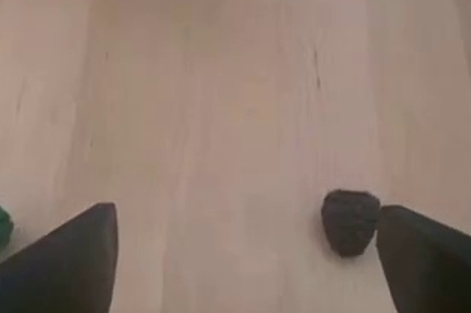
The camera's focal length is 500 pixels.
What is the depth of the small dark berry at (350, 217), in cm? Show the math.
True span ≈ 2.8 cm
Edge pixels: (350, 191), (350, 257)
Span in pixels = 257 - 191 = 66 px
Distance from the camera = focal length × true span / span in pixels = 500 × 2.8 / 66 = 21.2 cm
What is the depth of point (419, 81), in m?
0.241
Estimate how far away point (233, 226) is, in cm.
21.8
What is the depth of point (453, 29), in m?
0.252
